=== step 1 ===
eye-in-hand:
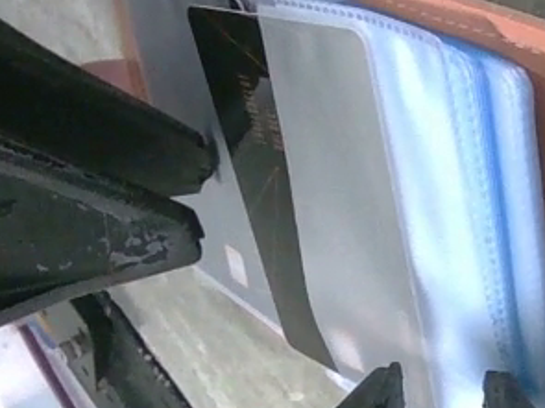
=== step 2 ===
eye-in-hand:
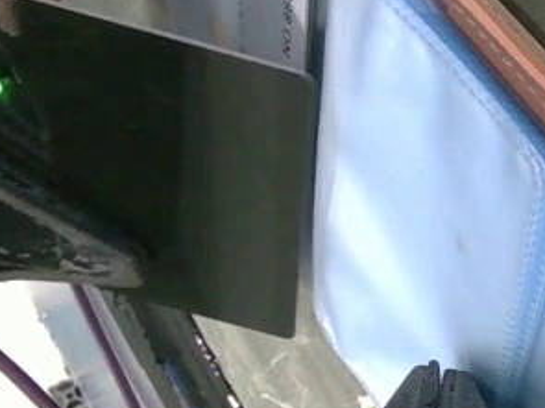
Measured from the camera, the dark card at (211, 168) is 17.7 cm away.
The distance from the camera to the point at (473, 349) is 13.0 cm.
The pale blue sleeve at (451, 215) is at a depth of 12.4 cm.
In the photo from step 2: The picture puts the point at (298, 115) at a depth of 15.8 cm.
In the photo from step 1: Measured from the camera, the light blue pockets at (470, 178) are 12.5 cm away.
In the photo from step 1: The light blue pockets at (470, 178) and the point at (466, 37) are 2.1 cm apart.
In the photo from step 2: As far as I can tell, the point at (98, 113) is 17.9 cm from the camera.
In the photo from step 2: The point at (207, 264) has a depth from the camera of 19.8 cm.
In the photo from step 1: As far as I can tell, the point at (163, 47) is 21.1 cm from the camera.
